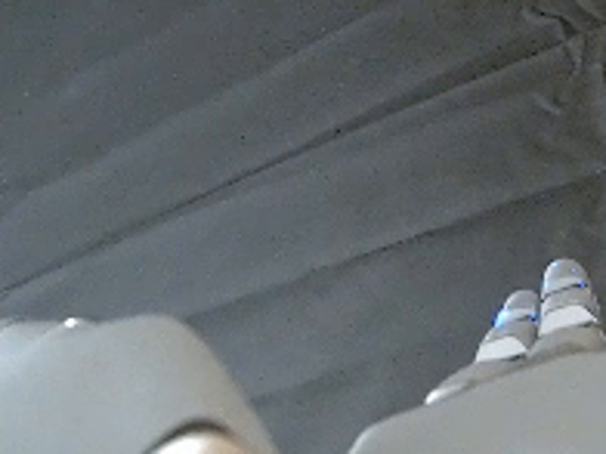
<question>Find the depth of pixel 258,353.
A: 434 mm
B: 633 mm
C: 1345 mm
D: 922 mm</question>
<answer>B</answer>
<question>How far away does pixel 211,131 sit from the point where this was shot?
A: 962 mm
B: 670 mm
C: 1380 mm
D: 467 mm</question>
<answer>B</answer>
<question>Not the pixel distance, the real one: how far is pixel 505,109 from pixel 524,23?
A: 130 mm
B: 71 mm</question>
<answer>B</answer>
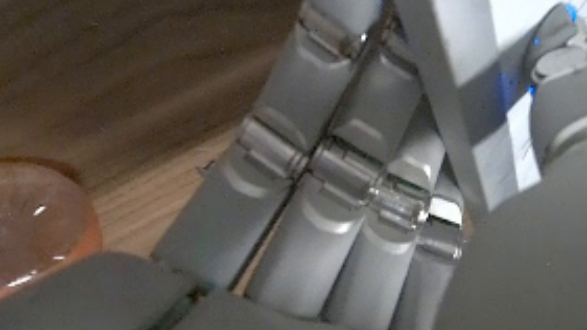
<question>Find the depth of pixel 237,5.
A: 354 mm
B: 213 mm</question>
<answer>B</answer>
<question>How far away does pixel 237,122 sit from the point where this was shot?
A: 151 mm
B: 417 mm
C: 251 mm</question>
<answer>C</answer>
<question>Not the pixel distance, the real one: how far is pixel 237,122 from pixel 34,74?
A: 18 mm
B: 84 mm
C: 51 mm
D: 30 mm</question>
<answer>B</answer>
